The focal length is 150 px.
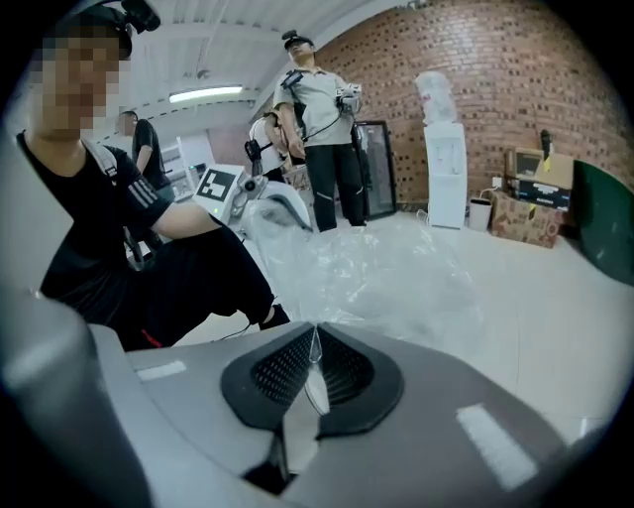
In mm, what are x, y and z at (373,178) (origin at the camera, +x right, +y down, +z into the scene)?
(608, -772, 1480)

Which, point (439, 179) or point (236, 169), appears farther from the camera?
point (439, 179)

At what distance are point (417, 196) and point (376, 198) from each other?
48.2 centimetres

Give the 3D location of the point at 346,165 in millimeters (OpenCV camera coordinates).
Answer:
(203, -604, 983)

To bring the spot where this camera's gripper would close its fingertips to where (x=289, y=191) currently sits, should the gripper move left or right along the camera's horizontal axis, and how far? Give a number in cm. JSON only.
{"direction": "left", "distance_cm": 3.7}

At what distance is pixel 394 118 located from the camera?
1.181m

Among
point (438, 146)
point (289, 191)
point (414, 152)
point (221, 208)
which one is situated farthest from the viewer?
point (414, 152)

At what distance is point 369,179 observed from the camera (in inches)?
58.24

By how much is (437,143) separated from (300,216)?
4.338 ft

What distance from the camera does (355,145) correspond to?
1.310m

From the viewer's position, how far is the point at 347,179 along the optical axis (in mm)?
1032

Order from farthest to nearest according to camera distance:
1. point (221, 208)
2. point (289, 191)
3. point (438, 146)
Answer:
point (438, 146) → point (289, 191) → point (221, 208)

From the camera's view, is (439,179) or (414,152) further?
(414,152)

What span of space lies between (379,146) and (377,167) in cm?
22.3

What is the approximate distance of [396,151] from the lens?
4.510ft

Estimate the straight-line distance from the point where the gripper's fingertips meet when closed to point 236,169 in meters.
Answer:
0.235

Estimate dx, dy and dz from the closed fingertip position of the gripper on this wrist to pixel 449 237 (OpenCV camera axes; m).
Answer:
(1.020, -0.142, 0.827)

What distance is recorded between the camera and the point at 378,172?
145.2 cm

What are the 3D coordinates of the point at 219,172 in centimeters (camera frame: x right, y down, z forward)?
(-15.5, -12.1, 19.5)

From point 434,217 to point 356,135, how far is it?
1.069 meters

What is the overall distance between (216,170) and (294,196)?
0.136 m

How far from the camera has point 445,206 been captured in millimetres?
988

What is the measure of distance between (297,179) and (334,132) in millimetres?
1625

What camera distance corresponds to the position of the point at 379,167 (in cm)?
142.8

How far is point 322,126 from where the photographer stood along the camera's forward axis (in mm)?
826

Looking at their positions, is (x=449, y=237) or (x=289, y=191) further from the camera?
(x=449, y=237)
